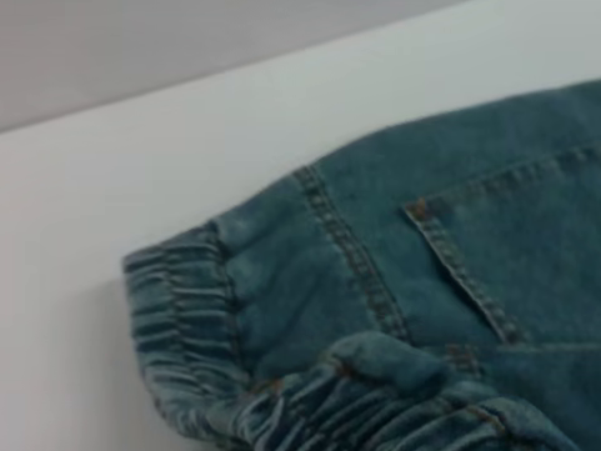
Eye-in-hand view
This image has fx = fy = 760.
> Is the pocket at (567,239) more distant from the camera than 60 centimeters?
nope
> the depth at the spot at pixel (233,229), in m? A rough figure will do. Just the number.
0.35
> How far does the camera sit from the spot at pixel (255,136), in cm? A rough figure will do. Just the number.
40
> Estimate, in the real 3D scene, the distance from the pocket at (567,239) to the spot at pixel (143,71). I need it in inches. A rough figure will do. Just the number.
9
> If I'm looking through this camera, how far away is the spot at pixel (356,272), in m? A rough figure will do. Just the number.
0.33
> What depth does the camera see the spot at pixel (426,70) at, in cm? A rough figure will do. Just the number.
43
